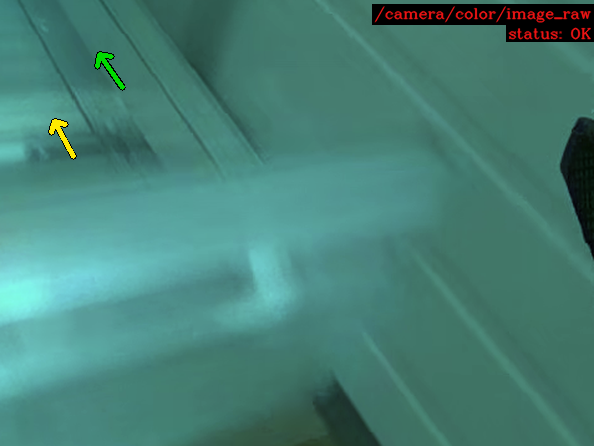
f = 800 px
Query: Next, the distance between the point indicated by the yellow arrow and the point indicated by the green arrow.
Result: Approximately 5.1 cm
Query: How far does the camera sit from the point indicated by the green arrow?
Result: Approximately 49.0 cm
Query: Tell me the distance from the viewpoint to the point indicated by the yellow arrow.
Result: Approximately 48.6 cm
